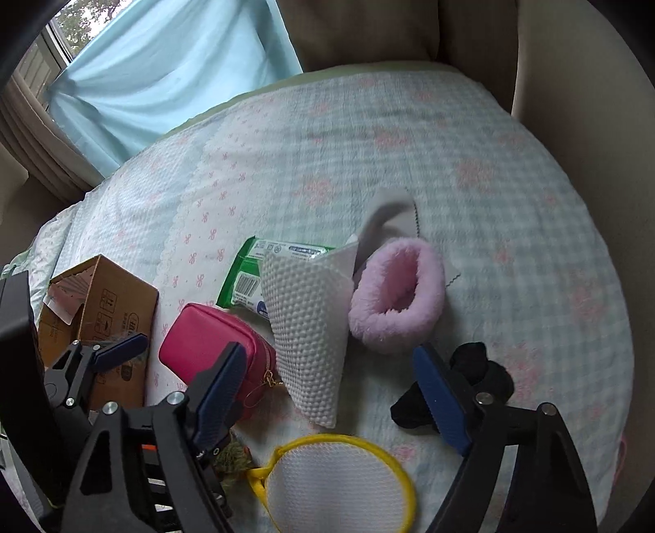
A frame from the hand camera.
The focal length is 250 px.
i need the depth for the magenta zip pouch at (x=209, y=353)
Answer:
It's 6.4 inches away.
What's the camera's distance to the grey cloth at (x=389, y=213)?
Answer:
Its depth is about 8.2 inches.
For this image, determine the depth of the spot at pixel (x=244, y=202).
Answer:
It's 11.1 inches away.
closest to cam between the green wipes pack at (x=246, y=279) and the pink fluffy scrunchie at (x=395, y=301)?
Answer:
Should be the pink fluffy scrunchie.
